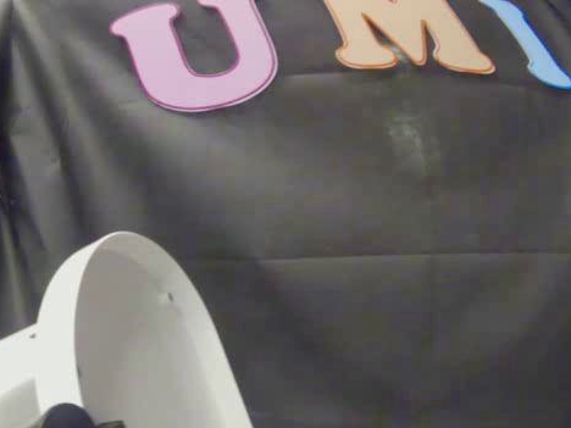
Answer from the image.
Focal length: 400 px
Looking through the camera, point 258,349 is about 29in away.
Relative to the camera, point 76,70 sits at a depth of 30in.
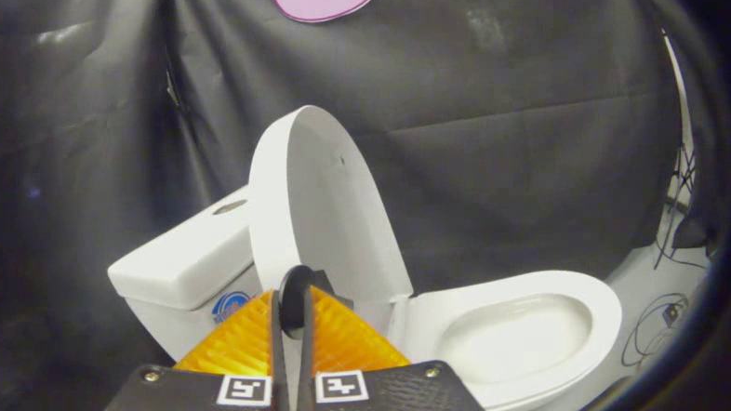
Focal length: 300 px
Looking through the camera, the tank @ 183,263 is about 7in away.
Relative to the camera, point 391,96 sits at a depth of 26in.
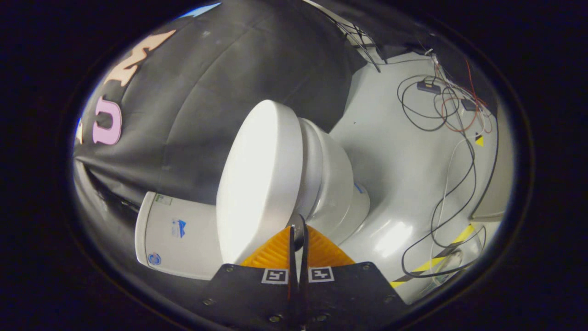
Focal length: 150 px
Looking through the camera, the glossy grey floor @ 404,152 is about 17in away.
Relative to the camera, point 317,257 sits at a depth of 3in.
